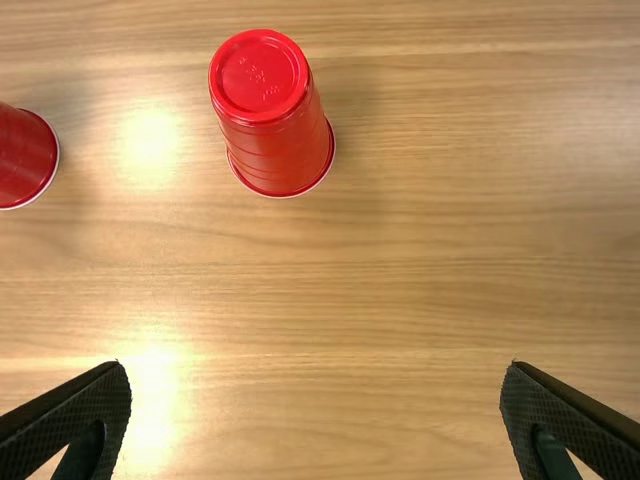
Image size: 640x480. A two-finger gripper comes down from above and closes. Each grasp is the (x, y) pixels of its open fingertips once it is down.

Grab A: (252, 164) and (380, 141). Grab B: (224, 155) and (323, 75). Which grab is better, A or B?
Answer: B

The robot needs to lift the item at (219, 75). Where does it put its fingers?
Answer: [[208, 134], [330, 95]]

